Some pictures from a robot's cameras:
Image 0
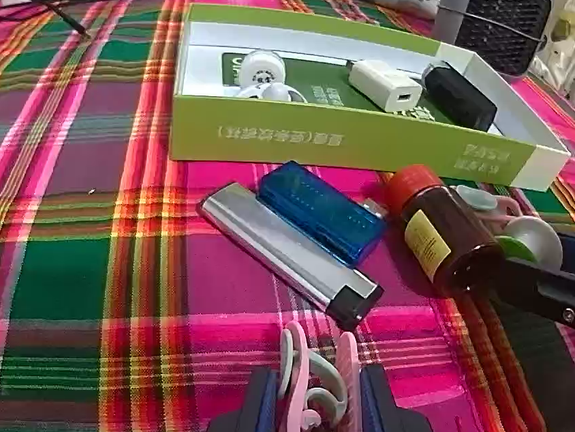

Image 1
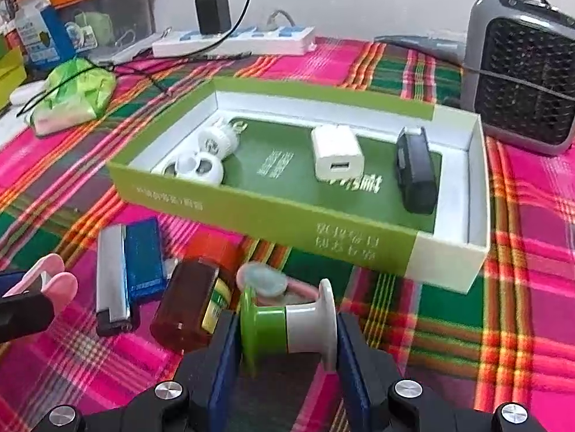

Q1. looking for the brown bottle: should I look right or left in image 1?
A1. Left

